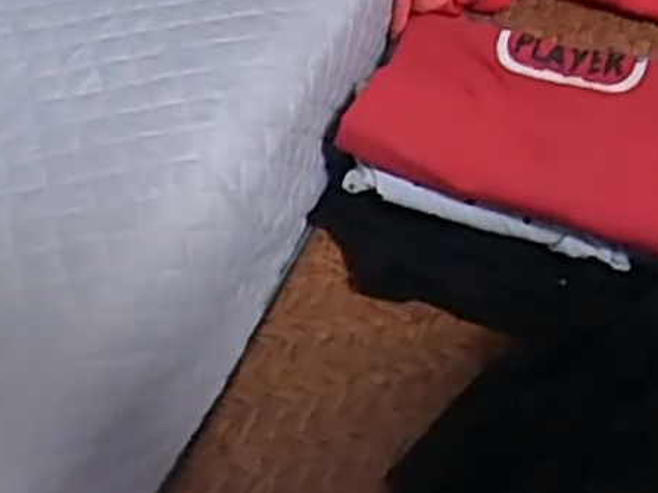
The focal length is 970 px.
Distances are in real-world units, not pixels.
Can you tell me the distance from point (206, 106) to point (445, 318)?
0.24m

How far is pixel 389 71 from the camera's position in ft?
2.34

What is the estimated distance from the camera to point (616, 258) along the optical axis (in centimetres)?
65.1

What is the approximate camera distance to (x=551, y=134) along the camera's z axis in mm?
687

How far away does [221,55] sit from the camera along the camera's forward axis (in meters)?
0.63

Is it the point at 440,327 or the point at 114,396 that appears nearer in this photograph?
the point at 114,396

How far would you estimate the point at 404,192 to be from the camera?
69.3 cm

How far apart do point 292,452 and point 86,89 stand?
270 millimetres

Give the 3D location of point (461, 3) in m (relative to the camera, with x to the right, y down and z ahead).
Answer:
(0.118, -0.218, 0.864)

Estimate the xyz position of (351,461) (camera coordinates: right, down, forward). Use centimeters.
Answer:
(1.3, 13.8, 64.7)

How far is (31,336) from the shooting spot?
508mm

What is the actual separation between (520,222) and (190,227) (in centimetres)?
23.6

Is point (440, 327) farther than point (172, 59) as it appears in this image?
Yes

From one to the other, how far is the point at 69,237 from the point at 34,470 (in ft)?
0.42

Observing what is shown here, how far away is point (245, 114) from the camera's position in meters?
0.61

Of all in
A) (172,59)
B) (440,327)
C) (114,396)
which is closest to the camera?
(114,396)

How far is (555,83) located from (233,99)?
0.25 metres

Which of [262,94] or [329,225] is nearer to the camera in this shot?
[262,94]

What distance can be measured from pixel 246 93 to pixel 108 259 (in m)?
0.15

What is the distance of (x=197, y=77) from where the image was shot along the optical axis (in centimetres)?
61.5

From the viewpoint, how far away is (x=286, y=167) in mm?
638

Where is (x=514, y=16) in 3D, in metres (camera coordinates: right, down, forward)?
(0.171, -0.214, 0.901)

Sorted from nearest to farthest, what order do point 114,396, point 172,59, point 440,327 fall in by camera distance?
point 114,396, point 172,59, point 440,327
